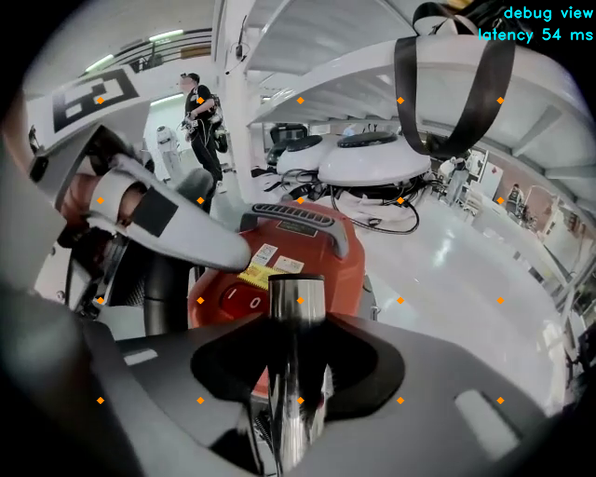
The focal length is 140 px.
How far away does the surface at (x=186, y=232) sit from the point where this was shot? 6.1 centimetres
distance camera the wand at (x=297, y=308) 8.0 centimetres
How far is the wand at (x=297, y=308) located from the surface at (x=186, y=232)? 7.4 centimetres
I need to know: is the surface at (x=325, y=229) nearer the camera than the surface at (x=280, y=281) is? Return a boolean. false
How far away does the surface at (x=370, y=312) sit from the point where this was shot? 19.2 centimetres
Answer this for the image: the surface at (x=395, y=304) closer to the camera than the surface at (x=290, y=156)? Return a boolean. true
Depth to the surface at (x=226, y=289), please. 13.1 centimetres
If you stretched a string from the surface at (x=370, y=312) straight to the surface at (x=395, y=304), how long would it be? 8.1 centimetres
